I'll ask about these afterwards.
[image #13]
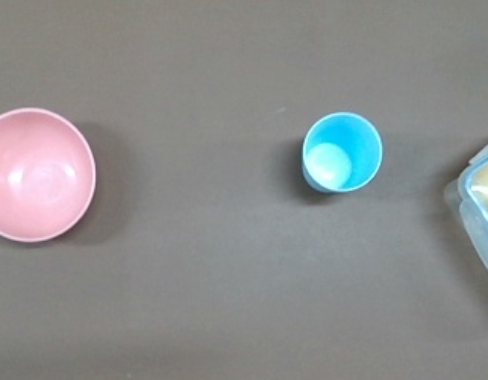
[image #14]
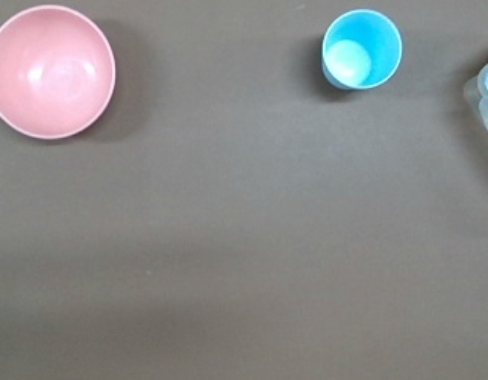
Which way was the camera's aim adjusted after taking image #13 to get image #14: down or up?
down
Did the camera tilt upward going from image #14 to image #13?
yes
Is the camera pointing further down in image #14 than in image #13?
yes
